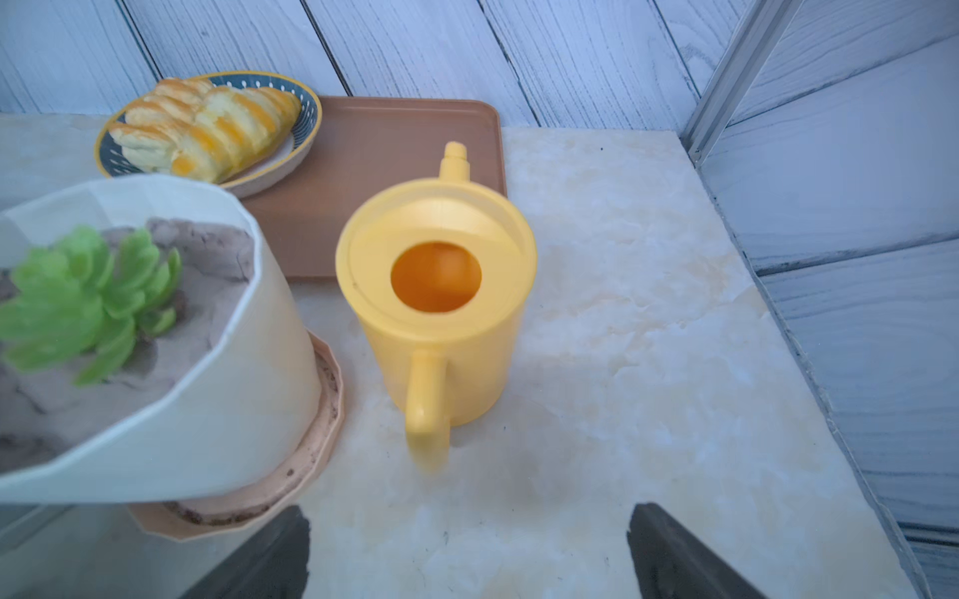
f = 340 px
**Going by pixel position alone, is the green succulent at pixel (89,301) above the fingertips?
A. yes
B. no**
A

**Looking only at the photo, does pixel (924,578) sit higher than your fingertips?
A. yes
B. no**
B

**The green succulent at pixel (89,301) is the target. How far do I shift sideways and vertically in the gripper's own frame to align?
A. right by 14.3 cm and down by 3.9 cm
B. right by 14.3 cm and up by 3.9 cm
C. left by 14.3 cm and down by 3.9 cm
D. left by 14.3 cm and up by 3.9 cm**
D

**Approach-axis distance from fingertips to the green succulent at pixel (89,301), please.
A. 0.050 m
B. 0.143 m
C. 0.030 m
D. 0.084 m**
A

